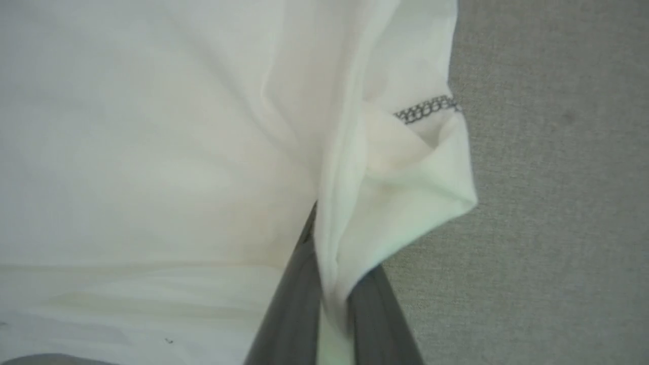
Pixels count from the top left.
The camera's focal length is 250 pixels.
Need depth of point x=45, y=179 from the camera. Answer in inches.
4.7 inches

